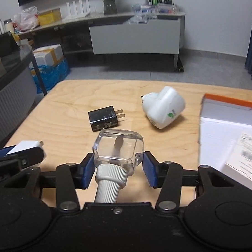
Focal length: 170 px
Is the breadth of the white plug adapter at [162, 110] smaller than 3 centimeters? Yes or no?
No.

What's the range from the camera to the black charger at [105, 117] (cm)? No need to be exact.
27

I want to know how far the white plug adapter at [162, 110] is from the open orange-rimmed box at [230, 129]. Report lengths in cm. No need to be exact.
13

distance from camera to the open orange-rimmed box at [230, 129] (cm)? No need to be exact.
24

